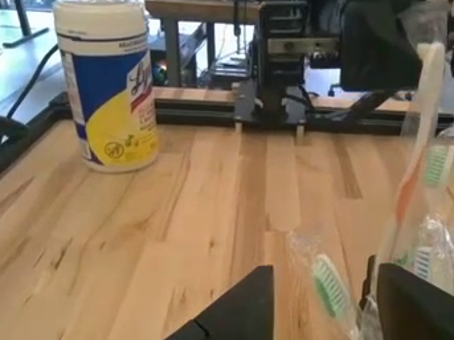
Relative to the gripper, how far over to the left or right is the toothbrush near (430, 52)? Report lengths in centimetres. Return JSON. Positive means right.

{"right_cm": 6.7}

How much does the wrist need to advance for the fingertips to be even with the toothbrush near (430, 52)? Report lengths in centimetres. Return JSON.

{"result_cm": 15.6}

Up or down in my own frame, to aim at the toothbrush near (430, 52)? Return JSON.

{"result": "up"}

